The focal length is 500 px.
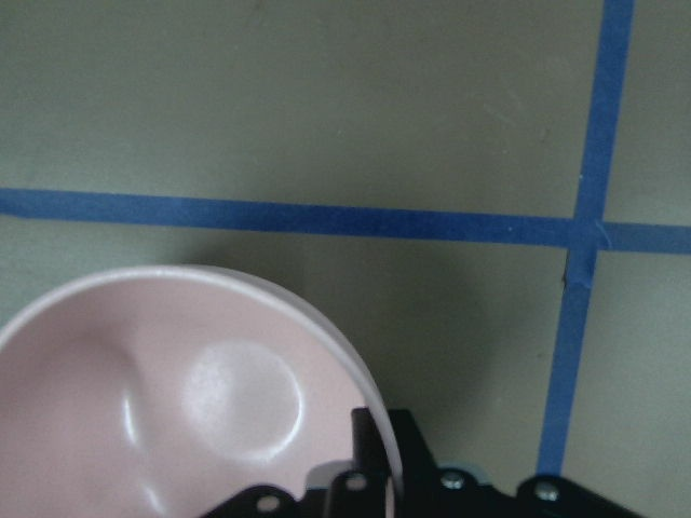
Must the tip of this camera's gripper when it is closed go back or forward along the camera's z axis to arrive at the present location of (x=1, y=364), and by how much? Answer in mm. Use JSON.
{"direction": "back", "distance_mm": 32}

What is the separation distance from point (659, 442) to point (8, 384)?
21.8 cm

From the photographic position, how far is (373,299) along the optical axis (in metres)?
0.176

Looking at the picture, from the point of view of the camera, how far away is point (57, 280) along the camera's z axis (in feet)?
0.570

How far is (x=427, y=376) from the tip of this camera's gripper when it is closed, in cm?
3.2

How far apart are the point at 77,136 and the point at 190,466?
117 mm

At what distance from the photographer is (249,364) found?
0.171 metres

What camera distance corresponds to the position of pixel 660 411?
18.6 cm

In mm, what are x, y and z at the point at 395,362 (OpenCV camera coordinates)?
(18, 37, 181)

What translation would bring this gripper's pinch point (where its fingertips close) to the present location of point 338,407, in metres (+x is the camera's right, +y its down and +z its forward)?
(-0.015, -0.009, 0.004)

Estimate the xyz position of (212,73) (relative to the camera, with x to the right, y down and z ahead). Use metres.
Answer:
(-0.043, -0.060, 0.159)

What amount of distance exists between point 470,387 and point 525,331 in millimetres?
28

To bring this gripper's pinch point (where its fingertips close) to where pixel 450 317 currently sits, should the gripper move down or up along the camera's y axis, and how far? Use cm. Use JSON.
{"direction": "up", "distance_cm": 3.8}

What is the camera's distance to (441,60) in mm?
159

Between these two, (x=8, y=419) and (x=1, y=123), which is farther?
(x=1, y=123)

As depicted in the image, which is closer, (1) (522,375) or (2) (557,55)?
(2) (557,55)

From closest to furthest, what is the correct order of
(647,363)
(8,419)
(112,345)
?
(8,419) → (112,345) → (647,363)

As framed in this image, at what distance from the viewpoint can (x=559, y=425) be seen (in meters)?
0.187

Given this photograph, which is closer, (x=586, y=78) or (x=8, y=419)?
(x=8, y=419)

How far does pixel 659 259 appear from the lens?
0.568 feet

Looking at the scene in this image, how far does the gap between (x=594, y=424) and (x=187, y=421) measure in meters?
0.148

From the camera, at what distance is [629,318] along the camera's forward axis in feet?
0.583

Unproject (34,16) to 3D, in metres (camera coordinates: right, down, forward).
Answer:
(-0.098, -0.076, 0.155)

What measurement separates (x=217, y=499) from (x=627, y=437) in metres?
0.152

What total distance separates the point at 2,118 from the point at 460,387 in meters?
0.181

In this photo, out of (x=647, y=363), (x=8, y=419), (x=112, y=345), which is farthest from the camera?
(x=647, y=363)

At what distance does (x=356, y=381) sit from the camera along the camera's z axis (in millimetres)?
135
